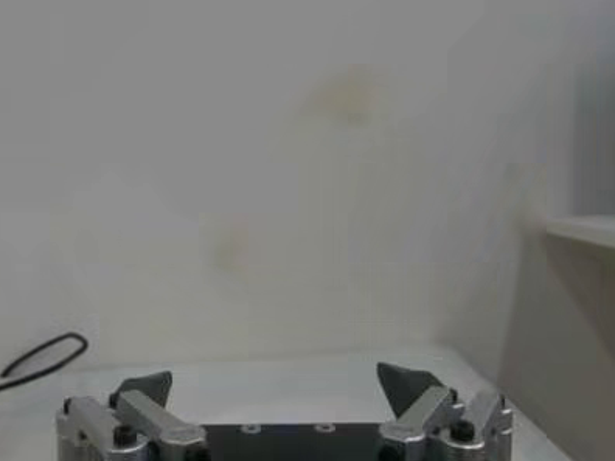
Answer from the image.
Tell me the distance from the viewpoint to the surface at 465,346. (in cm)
70.3 centimeters.
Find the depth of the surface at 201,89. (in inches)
24.7 inches.
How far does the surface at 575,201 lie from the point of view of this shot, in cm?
70.5 centimeters.
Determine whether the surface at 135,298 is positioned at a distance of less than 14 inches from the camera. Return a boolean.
False
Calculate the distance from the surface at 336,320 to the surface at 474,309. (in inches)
7.3 inches.
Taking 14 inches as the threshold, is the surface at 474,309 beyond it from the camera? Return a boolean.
True
